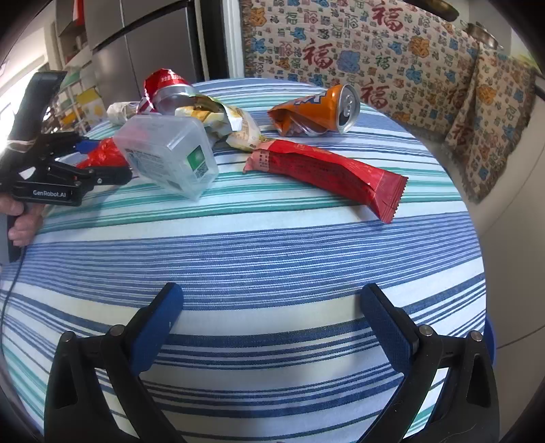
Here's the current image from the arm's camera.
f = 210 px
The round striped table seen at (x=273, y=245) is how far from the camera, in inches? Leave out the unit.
4.8
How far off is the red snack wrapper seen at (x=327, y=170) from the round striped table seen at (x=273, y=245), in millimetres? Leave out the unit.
61
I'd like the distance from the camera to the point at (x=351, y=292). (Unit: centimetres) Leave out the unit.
10.2
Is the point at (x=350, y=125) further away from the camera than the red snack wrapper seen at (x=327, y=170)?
yes
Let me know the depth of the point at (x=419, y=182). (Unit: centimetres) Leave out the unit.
15.8
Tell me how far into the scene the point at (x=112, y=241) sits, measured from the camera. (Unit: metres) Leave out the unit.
0.121
